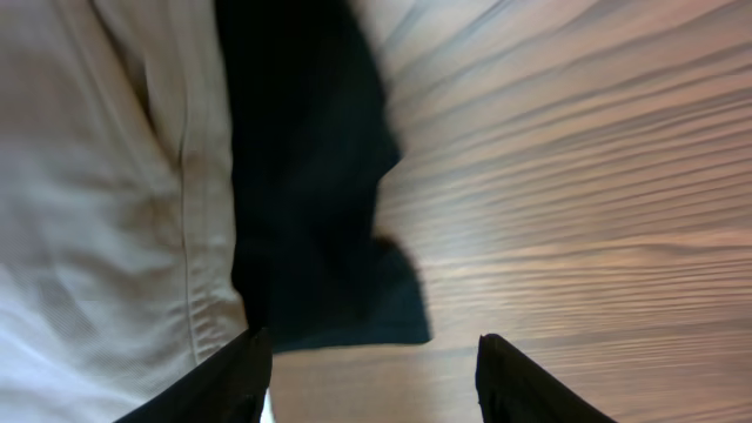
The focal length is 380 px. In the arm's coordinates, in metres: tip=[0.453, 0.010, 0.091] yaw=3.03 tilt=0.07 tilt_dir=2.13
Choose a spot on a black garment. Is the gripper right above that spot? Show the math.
Black garment: at (324, 281)
Where the gripper would land: (367, 186)
Error right in the picture ≈ -0.023 m
Error up in the picture ≈ -0.055 m
Picture right, in the arm's axes = (cos(yaw), sin(yaw)) = (cos(3.03), sin(3.03)) = (-0.994, 0.111)
Picture up, in the arm's axes = (-sin(yaw), cos(yaw)) = (-0.111, -0.994)
Move = error right × picture right + error up × picture up = -0.023 × (-0.994, 0.111) + (-0.055) × (-0.111, -0.994) = (0.029, 0.052) m
New position = tip + move = (0.453, 0.010) + (0.029, 0.052) = (0.482, 0.062) m
Length of the move = √(0.029² + 0.052²) = 0.060 m
Lined up (within 0.02 m)? 0.060 ≥ 0.02, so no
